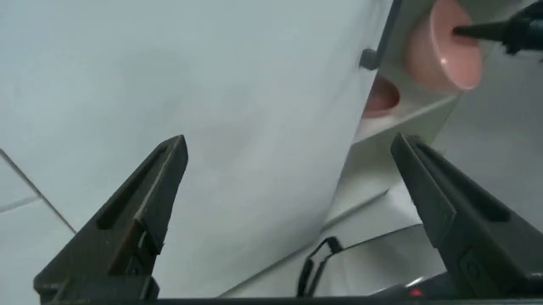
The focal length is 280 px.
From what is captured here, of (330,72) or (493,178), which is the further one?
(493,178)

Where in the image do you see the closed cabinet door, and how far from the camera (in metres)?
(212, 127), 0.262 metres

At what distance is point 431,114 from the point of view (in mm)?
712

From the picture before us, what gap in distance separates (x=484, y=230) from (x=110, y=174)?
251mm

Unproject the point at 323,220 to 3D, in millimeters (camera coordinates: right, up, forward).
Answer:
(115, -141, 619)

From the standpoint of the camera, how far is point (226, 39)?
21.0cm

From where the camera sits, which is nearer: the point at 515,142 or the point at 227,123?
the point at 227,123

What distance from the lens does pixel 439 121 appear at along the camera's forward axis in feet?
2.294

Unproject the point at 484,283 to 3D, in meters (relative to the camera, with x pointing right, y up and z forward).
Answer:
(0.057, -0.034, 0.074)

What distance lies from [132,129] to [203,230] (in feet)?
0.642

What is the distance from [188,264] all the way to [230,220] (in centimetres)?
9.7

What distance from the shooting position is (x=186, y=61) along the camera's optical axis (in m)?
0.205

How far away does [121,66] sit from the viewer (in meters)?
0.183

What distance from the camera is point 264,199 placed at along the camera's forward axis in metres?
0.407

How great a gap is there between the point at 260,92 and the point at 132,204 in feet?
0.647

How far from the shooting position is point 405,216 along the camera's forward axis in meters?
0.878

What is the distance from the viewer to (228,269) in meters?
0.509

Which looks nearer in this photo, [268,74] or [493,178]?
[268,74]
